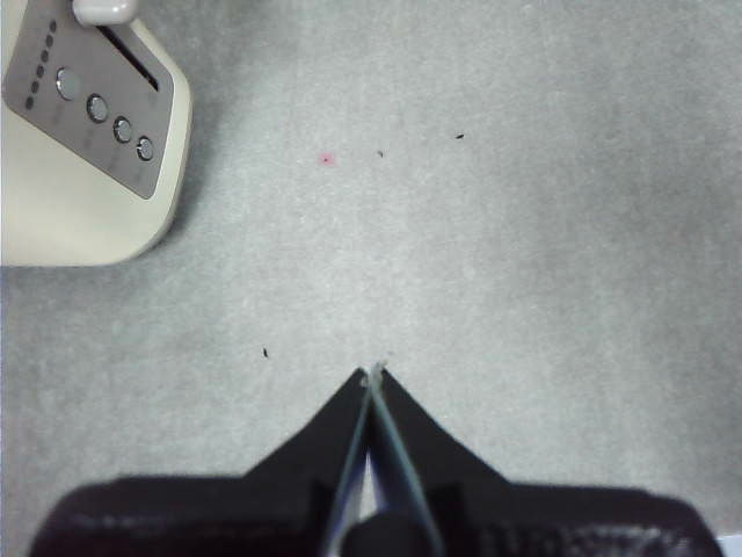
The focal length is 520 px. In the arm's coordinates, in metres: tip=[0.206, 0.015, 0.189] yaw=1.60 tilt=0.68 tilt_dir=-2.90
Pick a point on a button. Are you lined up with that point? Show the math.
Button: at (67, 81)
Going straight down, the gripper lands at: (428, 410)
Gap right in the image ≈ -0.152 m
Gap up in the image ≈ 0.137 m
Image right, in the arm's axes = (cos(yaw), sin(yaw)) = (cos(1.60), sin(1.60)) = (-0.029, 1.000)
Image up, in the arm's axes = (-sin(yaw), cos(yaw)) = (-1.000, -0.029)
Move = gap right × image right + gap up × image up = -0.152 × (-0.029, 1.000) + 0.137 × (-1.000, -0.029) = (-0.133, -0.156) m
Target = tip + move = (0.206, 0.015) + (-0.133, -0.156) = (0.073, -0.141) m
Distance to move = √((-0.133)² + (-0.156)²) = 0.205 m
Lined up (within 0.02 m)? 0.205 ≥ 0.02, so no
